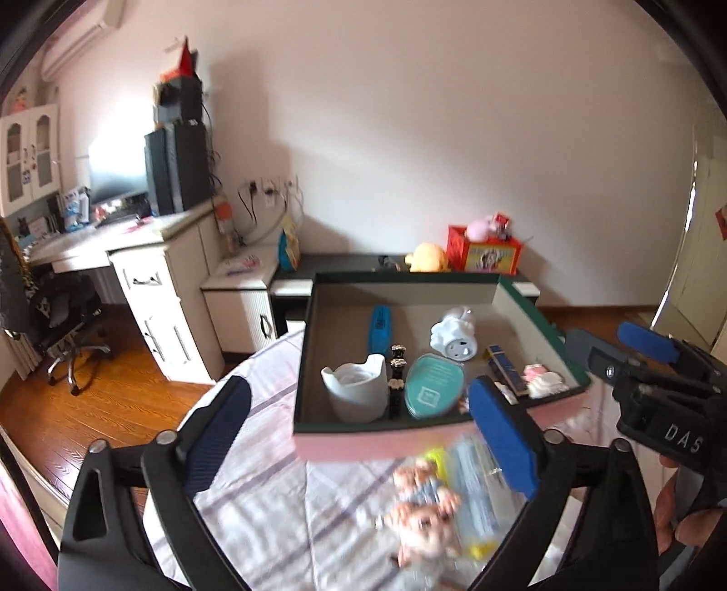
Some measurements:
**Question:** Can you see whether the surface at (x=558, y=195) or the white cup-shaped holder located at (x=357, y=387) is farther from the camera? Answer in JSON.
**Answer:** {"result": "surface at (x=558, y=195)"}

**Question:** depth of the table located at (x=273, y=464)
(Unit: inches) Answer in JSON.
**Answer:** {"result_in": 7.7}

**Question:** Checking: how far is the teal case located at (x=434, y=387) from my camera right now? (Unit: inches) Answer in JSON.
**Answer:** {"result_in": 9.1}

